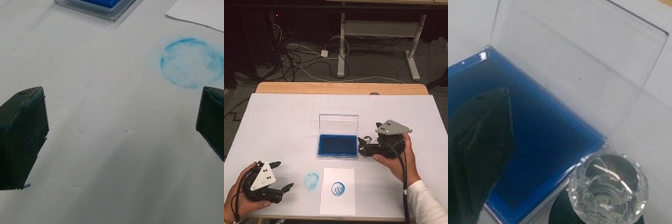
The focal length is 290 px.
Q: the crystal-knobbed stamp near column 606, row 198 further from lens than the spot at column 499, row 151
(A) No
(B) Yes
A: B
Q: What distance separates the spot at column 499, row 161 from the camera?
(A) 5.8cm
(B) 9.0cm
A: B
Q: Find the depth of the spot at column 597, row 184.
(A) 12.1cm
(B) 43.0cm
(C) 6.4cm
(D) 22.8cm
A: A
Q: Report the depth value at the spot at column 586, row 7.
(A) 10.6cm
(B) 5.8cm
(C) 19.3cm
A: C
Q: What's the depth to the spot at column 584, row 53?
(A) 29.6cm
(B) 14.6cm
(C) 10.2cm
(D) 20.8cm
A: D
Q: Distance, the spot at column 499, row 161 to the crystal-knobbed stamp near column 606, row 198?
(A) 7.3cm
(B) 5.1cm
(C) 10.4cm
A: B
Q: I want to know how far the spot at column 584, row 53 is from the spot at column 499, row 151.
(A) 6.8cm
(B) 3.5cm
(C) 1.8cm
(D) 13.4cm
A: D
